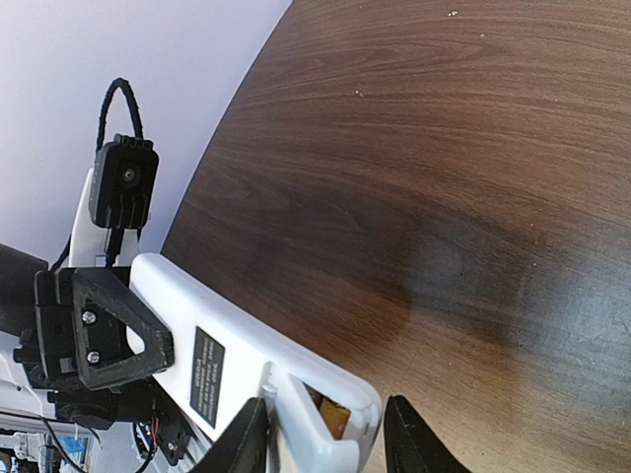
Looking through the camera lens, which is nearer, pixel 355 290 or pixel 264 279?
pixel 355 290

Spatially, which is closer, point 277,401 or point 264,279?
point 277,401

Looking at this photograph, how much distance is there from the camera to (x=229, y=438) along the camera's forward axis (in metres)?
0.07

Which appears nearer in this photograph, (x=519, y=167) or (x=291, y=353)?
(x=291, y=353)

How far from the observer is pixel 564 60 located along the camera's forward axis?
0.20 m

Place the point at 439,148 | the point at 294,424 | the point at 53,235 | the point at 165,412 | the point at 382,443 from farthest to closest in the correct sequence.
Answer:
the point at 53,235 → the point at 165,412 → the point at 439,148 → the point at 382,443 → the point at 294,424

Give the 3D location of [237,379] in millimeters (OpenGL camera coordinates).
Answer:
(-26, -46, -97)

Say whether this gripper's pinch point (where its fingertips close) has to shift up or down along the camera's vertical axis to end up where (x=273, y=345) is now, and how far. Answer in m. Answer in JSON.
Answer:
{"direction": "up", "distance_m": 0.022}

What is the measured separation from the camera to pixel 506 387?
168 millimetres

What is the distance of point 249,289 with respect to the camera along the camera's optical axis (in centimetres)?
33.7

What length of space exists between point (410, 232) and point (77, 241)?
0.23 metres

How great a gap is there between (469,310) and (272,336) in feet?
0.50

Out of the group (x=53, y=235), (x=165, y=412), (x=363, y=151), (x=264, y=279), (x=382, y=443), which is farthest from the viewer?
(x=53, y=235)

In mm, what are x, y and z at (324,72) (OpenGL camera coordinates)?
(6, 200, -381)

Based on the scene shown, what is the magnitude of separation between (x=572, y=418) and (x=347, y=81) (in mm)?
369

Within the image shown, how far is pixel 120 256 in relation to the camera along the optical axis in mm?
183

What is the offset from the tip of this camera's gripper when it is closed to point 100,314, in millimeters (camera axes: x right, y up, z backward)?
(-115, 13, -51)

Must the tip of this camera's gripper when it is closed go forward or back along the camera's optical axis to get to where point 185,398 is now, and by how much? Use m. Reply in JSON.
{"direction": "forward", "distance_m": 0.023}

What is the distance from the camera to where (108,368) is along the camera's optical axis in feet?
0.43

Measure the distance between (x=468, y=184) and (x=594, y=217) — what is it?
3.73 inches

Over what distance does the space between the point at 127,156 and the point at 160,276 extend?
8.1cm

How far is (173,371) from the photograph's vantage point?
120 millimetres

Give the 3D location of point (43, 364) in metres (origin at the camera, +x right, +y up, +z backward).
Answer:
(-0.156, -0.073, -0.134)

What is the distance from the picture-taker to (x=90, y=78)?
1.283 ft

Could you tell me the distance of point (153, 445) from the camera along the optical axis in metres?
0.36

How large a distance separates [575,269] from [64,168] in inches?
24.00

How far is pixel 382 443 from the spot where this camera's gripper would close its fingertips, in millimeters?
151
